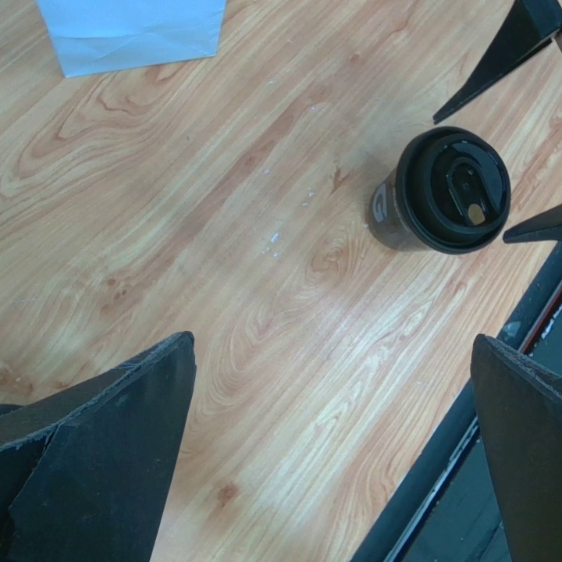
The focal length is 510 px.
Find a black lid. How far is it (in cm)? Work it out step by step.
Location: (454, 172)
Edge pixels: (433, 129), (477, 248)
Span in the image = sqrt((477 - 433)**2 + (248 - 129)**2) = 127 px
Physical span ~ 8.7 cm
Depth = focal length * physical span / span in the image = 510 * 8.7 / 127 = 34.9 cm
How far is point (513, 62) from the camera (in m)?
0.25
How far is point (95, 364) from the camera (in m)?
0.36
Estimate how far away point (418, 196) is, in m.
0.33
